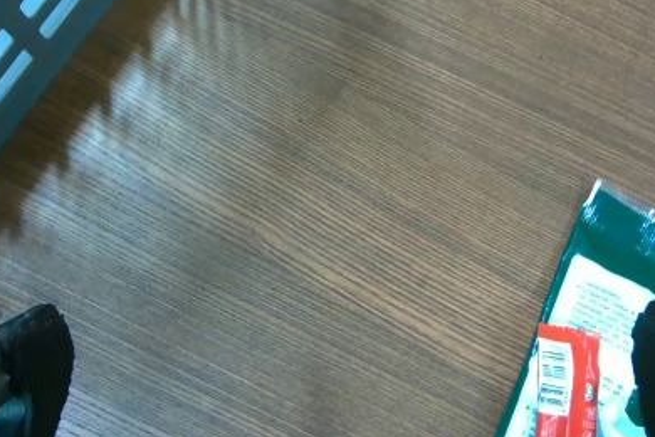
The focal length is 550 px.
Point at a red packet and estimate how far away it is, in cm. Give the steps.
Pixel: (568, 370)
Edges: (539, 383), (599, 384)
Apparent size = sqrt((599 - 539)^2 + (384 - 383)^2) = 60 px
Physical size: about 3.1 cm
Depth = focal length * physical size / apparent size = 550 * 3.1 / 60 = 28.4 cm
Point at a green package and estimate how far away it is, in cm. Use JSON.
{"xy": [640, 259], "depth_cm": 29.3}
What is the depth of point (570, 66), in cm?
32.4
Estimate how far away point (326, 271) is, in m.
0.278
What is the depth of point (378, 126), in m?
0.301
